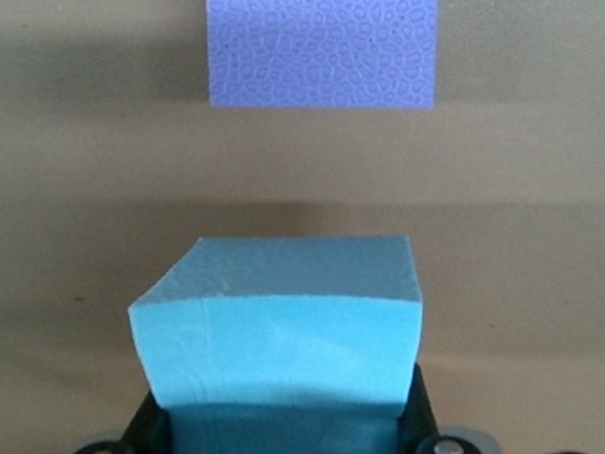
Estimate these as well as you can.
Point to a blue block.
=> (x=277, y=405)
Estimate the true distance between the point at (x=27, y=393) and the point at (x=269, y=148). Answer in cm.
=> about 15.1 centimeters
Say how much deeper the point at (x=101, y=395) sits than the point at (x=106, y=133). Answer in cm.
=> about 4.2 centimeters
